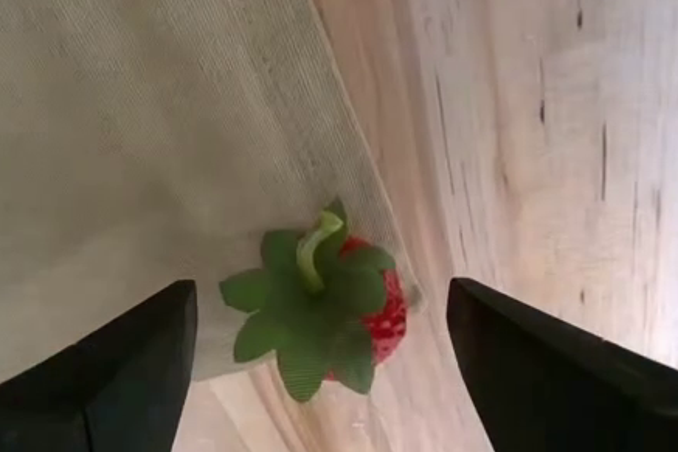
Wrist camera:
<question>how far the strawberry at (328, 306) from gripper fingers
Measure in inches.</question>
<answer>0.3 inches</answer>
